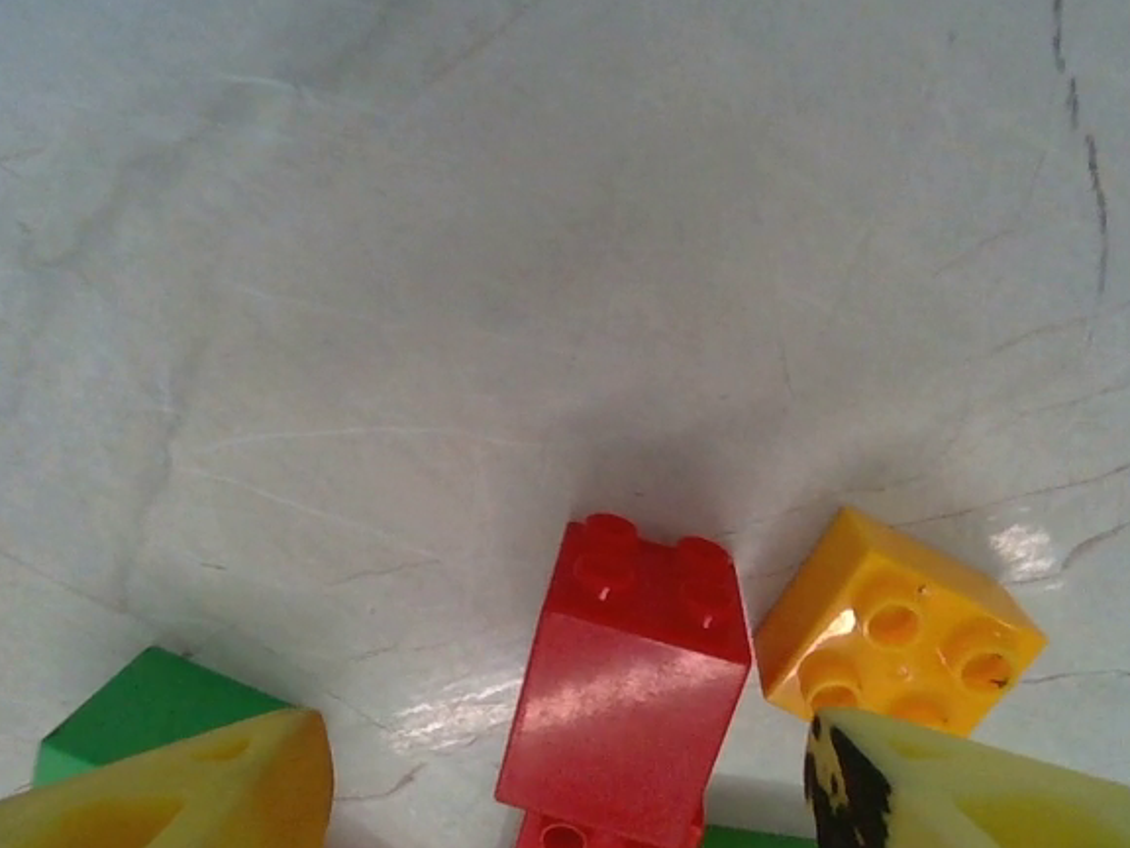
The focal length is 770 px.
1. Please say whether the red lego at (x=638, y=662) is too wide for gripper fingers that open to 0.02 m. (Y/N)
Y
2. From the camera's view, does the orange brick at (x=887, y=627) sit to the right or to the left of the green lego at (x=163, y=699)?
right
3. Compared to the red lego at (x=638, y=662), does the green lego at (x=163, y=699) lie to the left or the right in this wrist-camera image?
left
